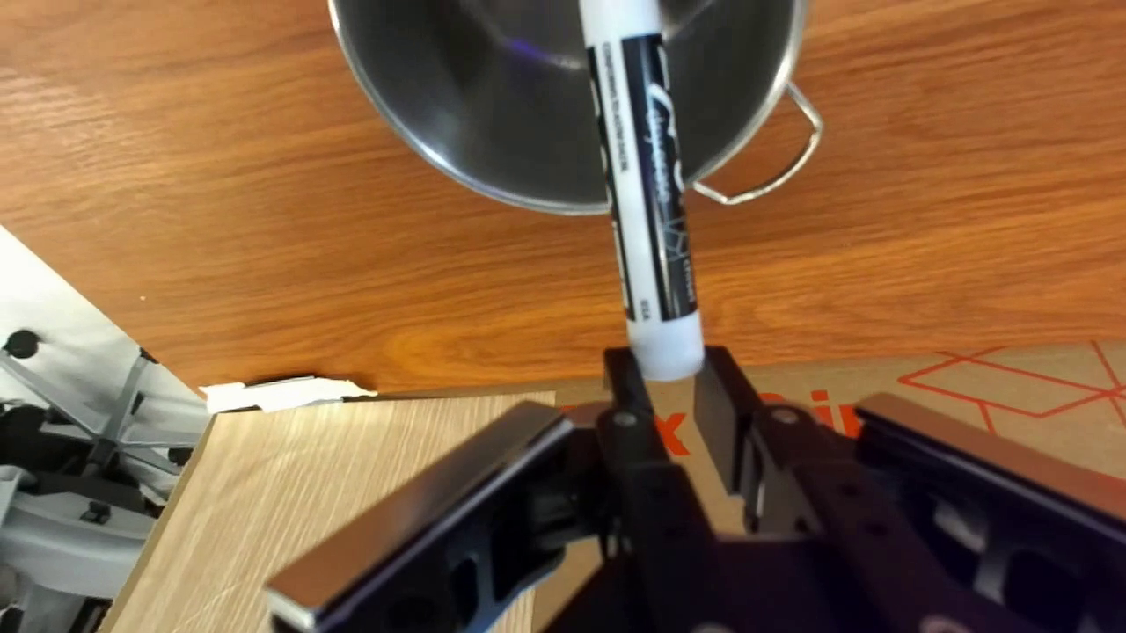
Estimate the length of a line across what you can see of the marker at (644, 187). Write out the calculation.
True span ≈ 1.7 cm
Opposite edges: (608, 193), (682, 182)
Apparent span = √((682 - 608)² + (193 - 182)²) = 75 px
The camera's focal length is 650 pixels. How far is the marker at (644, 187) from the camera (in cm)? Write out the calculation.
Depth = focal length × true span / apparent span = 650 × 1.7 / 75 = 14.7 cm
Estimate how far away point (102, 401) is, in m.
1.882
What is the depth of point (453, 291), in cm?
30.5
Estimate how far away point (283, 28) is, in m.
0.217
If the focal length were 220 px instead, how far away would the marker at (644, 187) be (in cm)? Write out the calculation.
Depth = focal length × true span / apparent span = 220 × 1.7 / 75 = 5.0 cm
